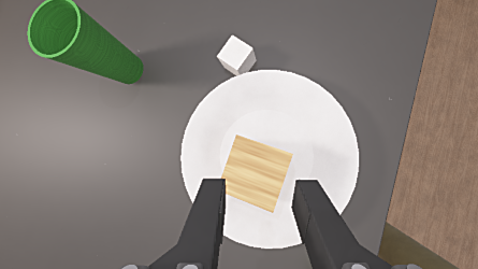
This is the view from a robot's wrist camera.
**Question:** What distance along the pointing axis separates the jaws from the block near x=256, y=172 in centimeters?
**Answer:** 9.2 cm

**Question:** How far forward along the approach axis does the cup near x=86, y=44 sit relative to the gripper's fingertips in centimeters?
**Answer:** 16.5 cm

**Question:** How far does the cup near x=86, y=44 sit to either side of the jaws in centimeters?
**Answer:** 17.3 cm left

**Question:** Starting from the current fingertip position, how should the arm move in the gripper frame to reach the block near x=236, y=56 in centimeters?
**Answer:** 1.4 cm left; 5.0 cm up; 19.4 cm forward

